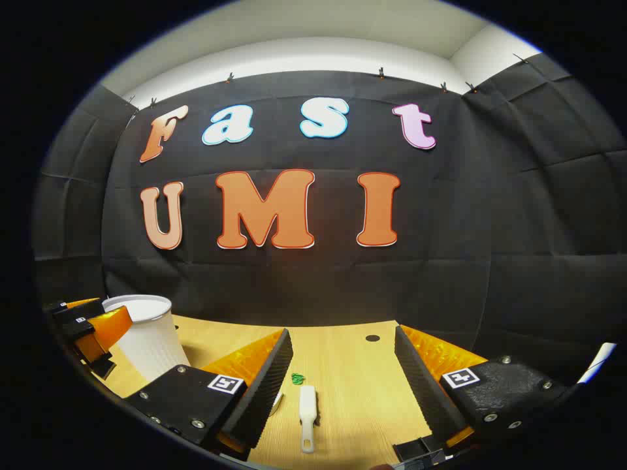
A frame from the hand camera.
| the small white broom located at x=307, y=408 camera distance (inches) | 10 |
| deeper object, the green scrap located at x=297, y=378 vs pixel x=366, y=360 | pixel x=366, y=360 |
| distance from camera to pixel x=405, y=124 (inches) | 30 |
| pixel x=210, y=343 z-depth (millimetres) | 570 |
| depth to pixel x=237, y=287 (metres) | 0.73 |
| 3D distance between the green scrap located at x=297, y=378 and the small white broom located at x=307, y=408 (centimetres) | 15 |
